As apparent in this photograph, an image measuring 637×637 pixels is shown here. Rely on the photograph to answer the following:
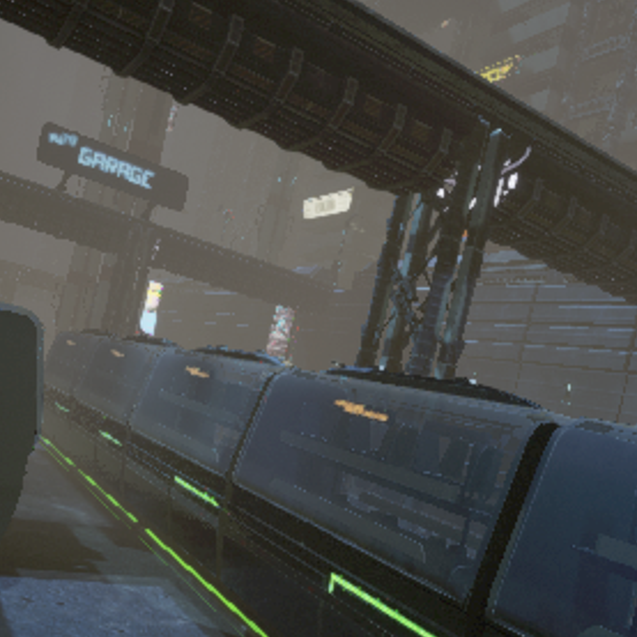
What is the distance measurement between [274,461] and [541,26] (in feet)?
158

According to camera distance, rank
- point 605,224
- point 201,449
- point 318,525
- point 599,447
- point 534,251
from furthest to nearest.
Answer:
point 534,251 > point 605,224 > point 201,449 > point 318,525 > point 599,447

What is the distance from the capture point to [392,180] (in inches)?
750

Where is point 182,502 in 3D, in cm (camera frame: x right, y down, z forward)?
(-339, 471, 1831)

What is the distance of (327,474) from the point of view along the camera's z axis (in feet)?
55.9

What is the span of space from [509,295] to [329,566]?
25953 millimetres

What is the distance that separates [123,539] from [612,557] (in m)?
17.6

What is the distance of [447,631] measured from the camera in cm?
927

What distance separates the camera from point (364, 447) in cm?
1363

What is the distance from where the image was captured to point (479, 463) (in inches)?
411

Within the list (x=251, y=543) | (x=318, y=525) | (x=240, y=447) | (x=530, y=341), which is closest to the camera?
(x=318, y=525)

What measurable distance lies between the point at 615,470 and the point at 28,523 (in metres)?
17.9

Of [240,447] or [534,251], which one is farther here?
[534,251]

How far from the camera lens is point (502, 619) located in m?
8.90

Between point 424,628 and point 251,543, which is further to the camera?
point 251,543

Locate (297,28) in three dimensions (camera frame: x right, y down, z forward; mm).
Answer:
(-340, -5602, 15807)

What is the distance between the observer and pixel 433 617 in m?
9.57

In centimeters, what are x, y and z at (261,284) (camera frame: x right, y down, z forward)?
(-354, -186, 4843)

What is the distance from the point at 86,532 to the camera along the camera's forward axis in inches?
868

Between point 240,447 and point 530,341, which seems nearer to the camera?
point 240,447

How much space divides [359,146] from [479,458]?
30.7 ft

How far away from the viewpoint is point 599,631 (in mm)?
7564

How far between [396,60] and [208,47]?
4340mm
